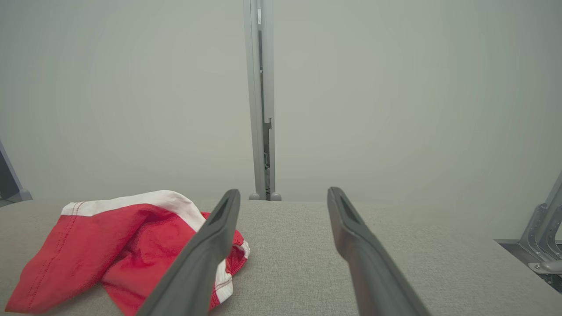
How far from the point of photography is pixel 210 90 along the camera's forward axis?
2.093 ft

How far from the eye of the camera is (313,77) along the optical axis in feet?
2.014

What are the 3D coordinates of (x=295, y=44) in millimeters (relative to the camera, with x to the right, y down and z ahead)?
(40, -360, 588)

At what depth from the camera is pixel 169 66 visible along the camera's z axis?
620 millimetres

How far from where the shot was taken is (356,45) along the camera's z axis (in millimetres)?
576

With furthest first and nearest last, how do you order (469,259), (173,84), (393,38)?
(173,84) > (393,38) > (469,259)

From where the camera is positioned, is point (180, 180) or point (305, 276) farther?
point (180, 180)

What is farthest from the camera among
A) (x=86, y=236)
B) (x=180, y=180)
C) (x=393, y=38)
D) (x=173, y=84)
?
(x=180, y=180)

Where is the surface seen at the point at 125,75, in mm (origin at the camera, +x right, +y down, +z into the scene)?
(-463, -299, 632)

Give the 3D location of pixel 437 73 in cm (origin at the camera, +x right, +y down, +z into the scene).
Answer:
(43.2, -28.2, 58.3)

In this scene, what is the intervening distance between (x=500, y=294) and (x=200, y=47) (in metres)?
0.784

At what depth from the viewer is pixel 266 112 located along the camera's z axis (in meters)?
0.662

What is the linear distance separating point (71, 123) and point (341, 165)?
90.0 cm

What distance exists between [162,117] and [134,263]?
55.1 centimetres

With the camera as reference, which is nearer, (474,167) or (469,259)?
(469,259)

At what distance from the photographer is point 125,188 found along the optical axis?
76.9 cm

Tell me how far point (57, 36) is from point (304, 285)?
935 mm

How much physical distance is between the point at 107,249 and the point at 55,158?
800 mm

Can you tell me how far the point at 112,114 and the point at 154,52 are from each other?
247mm

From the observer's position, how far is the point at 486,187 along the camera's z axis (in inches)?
26.87

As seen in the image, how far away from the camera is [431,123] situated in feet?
2.065

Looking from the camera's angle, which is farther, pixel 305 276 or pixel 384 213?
pixel 384 213

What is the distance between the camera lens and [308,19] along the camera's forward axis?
0.564 meters
